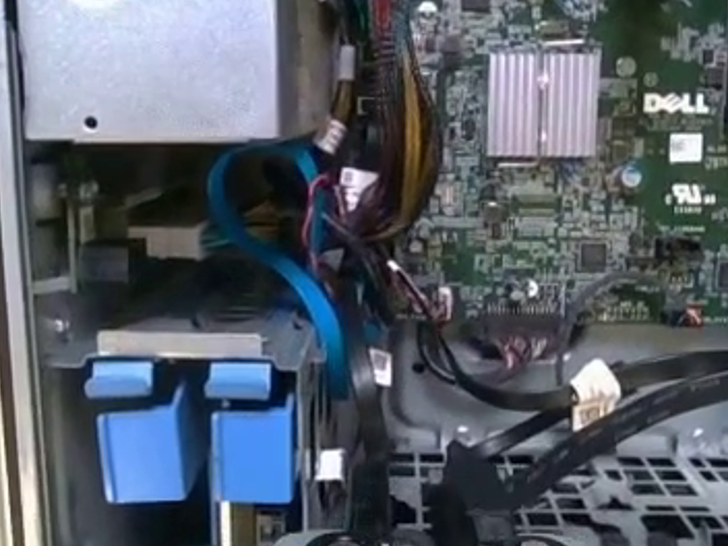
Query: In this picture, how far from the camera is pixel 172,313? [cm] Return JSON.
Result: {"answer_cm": 23.6}
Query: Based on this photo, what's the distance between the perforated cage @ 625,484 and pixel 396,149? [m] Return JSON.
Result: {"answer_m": 0.174}
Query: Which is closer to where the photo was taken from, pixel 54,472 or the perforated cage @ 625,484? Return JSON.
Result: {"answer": "pixel 54,472"}
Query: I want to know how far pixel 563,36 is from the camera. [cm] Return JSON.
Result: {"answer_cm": 32.3}
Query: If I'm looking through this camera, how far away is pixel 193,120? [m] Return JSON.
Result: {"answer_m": 0.193}
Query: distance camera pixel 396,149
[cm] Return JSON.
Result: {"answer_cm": 26.5}
